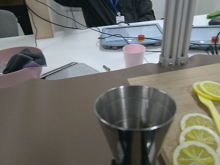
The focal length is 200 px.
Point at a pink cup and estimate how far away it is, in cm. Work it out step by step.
Location: (133, 54)
Opposite edges: (124, 56), (144, 53)
Size in pixels = sqrt((144 - 124)^2 + (56 - 53)^2) = 20 px
True size ≈ 6.8 cm
Depth = focal length * true size / size in pixels = 200 * 6.8 / 20 = 68.0 cm
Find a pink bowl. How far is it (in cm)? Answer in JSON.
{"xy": [17, 79], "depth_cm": 55.1}
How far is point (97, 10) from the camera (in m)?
1.341
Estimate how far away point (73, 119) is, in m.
0.364
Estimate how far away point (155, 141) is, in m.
0.117
